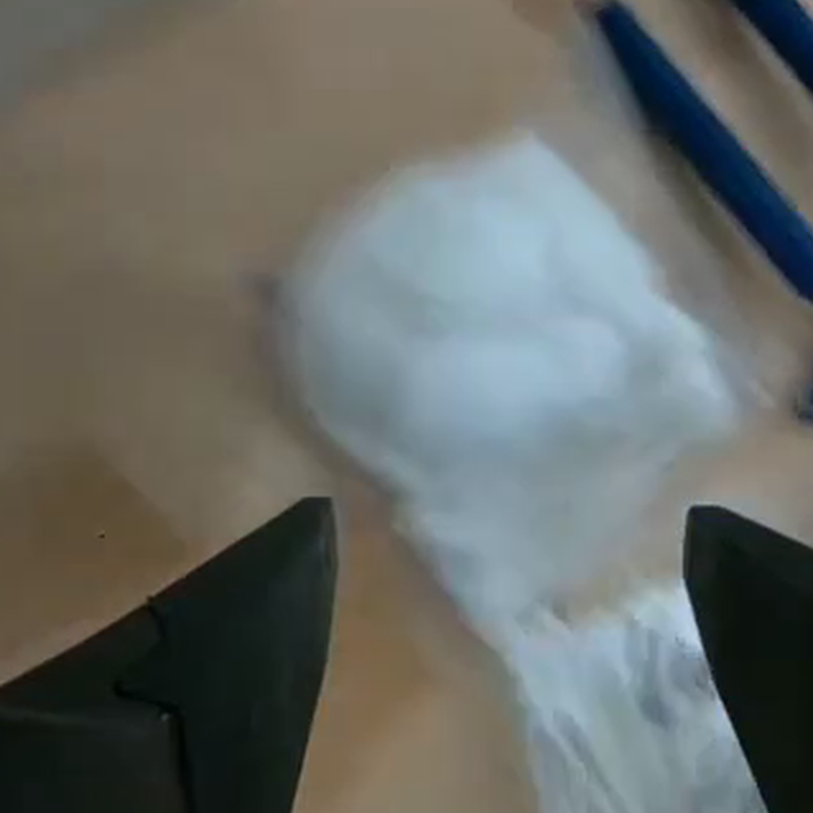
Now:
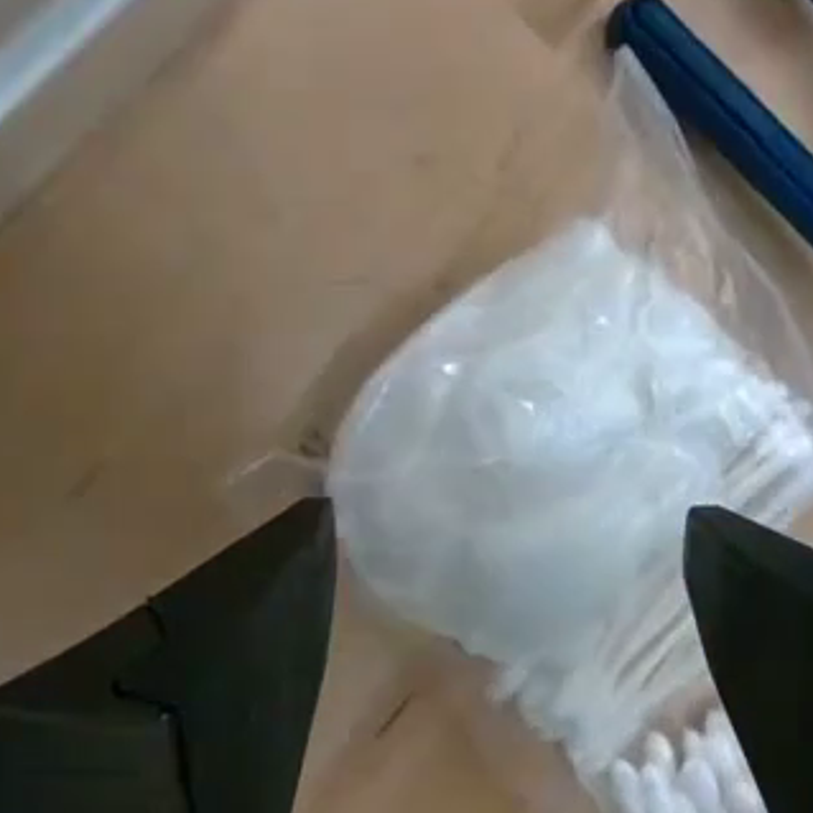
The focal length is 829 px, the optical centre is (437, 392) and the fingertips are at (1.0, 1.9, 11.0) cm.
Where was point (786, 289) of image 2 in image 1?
[710, 250]
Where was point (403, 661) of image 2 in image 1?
[317, 465]
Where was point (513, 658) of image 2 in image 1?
[422, 488]
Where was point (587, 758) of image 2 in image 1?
[484, 607]
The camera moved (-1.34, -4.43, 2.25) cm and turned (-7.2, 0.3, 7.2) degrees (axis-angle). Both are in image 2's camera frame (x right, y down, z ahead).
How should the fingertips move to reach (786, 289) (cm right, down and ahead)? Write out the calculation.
Same point in image 1: (710, 250)
Lens distortion: small
Corrected for the turn = (710, 250) rotated by (7.2, -0.3, -7.2) degrees = (687, 106)
Shift in y = 106 - 289 = -183 px
Pixels from centre = 106 - 392 = -286 px
Depth = (focal length × move down - pixels from centre × move ahead) / shift = (829 × (-4.43) - (-286) × 2.25) / (-183) = (-3672.47 - (-643.5)) / (-183) = -3028.97 / (-183) = 16.6 cm
Right of the camera = (x - centre x) × depth / focal length = (786 - 437) × 16.6 / 829 = 7.0 cm
Down from the camera = (y - centre y) × depth / focal length = (289 - 392) × 16.6 / 829 = -2.1 cm
Offset = (right, down, depth) - fingertips = (7.0, -2.1, 16.6) - (1.0, 1.9, 11.0) = (6.0, -4.0, 5.6) cm
Between the fingers? no
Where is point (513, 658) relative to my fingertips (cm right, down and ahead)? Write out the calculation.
Same point in image 1: (422, 488)
Lens distortion: small
Corrected for the turn = (422, 488) rotated by (7.2, -0.3, -7.2) degrees = (423, 385)
Shift in y = 385 - 658 = -273 px
Pixels from centre = 385 - 392 = -7 px
Depth = (focal length × move down - pixels from centre × move ahead) / shift = (829 × (-4.43) - (-7) × 2.25) / (-273) = (-3672.47 - (-15.75)) / (-273) = -3656.72 / (-273) = 13.4 cm
Right of the camera = (x - centre x) × depth / focal length = (513 - 437) × 13.4 / 829 = 1.2 cm
Down from the camera = (y - centre y) × depth / focal length = (658 - 392) × 13.4 / 829 = 4.3 cm
Offset = (right, down, depth) - fingertips = (1.2, 4.3, 13.4) - (1.0, 1.9, 11.0) = (0.2, 2.4, 2.4) cm
Between the fingers? no
